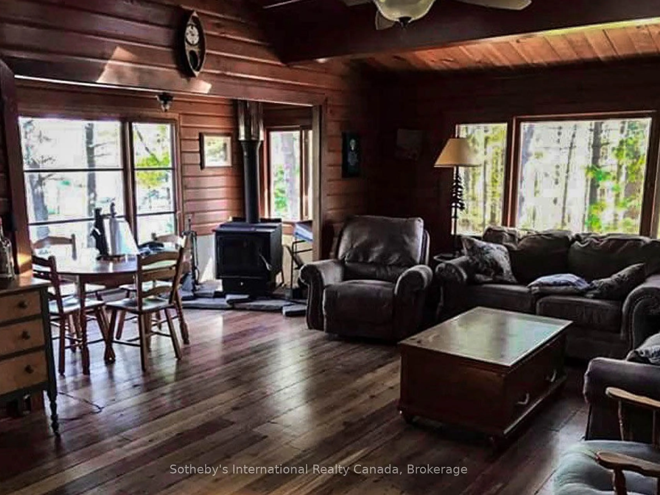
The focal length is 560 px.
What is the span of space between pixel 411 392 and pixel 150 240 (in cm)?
435

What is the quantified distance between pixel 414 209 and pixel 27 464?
14.8 feet

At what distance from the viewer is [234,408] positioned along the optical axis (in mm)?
3541

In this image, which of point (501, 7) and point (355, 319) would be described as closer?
point (501, 7)

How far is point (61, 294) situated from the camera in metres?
4.47

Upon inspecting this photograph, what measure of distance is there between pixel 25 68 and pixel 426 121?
3.95 m

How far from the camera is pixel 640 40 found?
4448 millimetres

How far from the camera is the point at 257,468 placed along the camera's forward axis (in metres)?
2.86

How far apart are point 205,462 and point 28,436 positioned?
111 cm

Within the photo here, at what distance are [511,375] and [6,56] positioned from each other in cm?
346

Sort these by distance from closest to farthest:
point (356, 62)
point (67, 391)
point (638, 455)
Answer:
point (638, 455) → point (67, 391) → point (356, 62)

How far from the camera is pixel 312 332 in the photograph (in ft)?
16.8

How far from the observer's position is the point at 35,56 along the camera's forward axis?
3.49 m

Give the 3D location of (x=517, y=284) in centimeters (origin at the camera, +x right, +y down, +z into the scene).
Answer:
(159, 32, 481)

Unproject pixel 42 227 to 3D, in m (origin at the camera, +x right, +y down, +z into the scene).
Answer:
(-2.97, -0.21, 5.74)

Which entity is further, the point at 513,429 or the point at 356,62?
the point at 356,62

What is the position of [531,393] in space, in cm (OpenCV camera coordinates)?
(121, 88, 339)

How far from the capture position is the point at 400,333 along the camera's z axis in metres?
4.73

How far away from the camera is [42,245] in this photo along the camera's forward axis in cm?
464

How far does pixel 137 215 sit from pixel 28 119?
1542 mm

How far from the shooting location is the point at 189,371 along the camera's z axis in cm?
417

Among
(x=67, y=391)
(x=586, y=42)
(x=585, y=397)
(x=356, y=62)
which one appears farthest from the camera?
(x=356, y=62)

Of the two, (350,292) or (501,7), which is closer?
(501,7)
